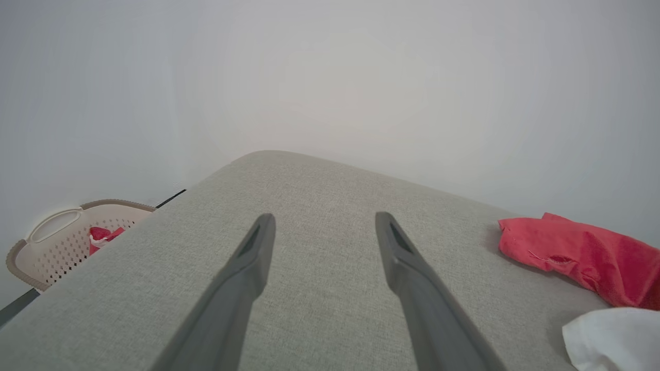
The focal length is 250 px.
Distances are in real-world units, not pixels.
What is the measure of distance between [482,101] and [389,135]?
0.661 feet

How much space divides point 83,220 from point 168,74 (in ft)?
1.360

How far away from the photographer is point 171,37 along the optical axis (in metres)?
0.616

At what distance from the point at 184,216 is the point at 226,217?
0.050 m

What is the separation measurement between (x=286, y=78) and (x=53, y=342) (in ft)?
1.838

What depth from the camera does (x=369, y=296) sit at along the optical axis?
0.229 m

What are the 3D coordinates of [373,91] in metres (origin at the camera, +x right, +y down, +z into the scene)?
(0.100, -0.191, 0.559)

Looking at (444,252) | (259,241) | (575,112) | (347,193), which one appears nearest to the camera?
(259,241)

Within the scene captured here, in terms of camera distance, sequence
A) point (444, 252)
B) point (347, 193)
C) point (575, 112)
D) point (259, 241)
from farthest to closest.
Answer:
1. point (575, 112)
2. point (347, 193)
3. point (444, 252)
4. point (259, 241)

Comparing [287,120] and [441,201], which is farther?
[287,120]

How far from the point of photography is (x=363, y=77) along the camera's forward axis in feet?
1.799

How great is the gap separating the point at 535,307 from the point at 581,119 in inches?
18.39

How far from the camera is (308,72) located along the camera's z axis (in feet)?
1.879

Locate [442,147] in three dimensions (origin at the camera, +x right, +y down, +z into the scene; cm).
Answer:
(26.2, -7.2, 58.4)

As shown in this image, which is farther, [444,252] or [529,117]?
[529,117]

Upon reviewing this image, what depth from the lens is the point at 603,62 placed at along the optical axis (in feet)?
1.420

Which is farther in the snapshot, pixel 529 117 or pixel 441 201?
pixel 529 117

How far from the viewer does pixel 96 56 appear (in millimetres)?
497

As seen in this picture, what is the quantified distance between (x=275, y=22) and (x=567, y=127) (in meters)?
0.647

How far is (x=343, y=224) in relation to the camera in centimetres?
30.8

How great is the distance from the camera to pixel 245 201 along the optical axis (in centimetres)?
33.2

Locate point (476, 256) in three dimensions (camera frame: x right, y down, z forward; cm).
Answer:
(16.9, 9.0, 28.6)

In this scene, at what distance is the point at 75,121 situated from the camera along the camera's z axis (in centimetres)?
49.8
